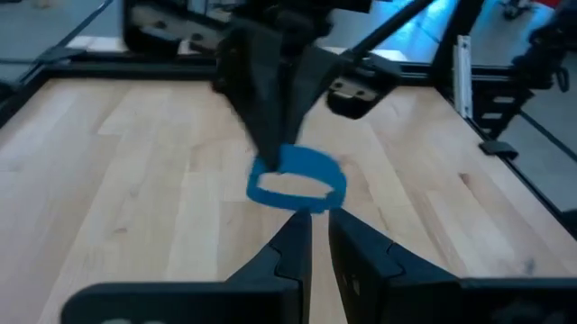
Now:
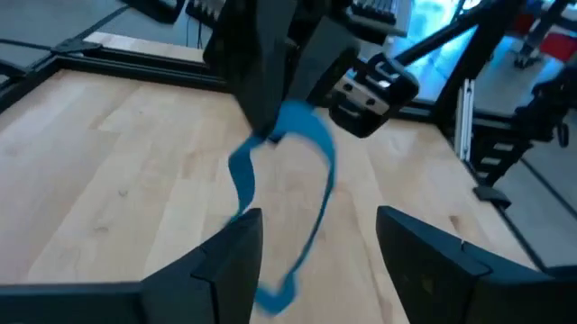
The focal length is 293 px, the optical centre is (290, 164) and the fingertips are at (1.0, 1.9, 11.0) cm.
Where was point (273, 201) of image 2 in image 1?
[283, 181]
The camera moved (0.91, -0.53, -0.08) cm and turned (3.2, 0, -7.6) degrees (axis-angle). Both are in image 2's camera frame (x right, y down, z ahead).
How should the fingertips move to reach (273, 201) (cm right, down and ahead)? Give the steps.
Match in image 1: (283, 181)
Lens distortion: small
Corrected for the turn = (283, 181) rotated by (-3.2, 0, 7.6) degrees = (280, 196)
Shift in x = 280 − 273 = 7 px, too small to triangulate
Depth ≈ 36.9 cm
Right of the camera = (x − centre x) × depth / focal length = (273 − 290) × 36.9 / 293 = -2.1 cm
Down from the camera = (y − centre y) × depth / focal length = (201 − 164) × 36.9 / 293 = 4.7 cm
Offset = (right, down, depth) − fingertips = (-2.1, 4.7, 36.9) − (1.0, 1.9, 11.0) = (-3.1, 2.8, 25.9) cm
Would the fingertips close on that exact spot? no
